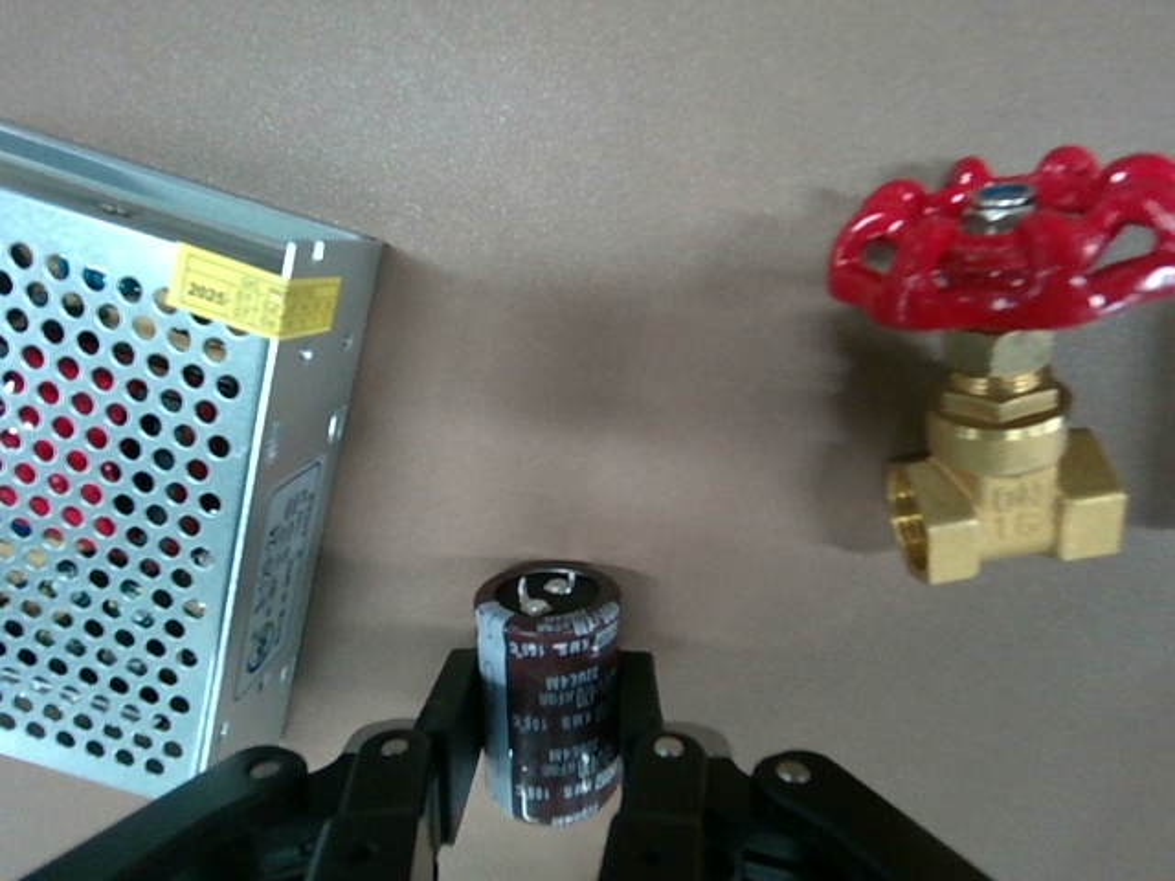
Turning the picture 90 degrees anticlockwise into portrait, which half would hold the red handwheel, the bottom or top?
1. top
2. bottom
1. top
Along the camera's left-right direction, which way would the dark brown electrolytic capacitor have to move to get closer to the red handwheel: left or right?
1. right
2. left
1. right
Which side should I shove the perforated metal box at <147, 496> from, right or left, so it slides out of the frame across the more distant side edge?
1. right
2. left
2. left
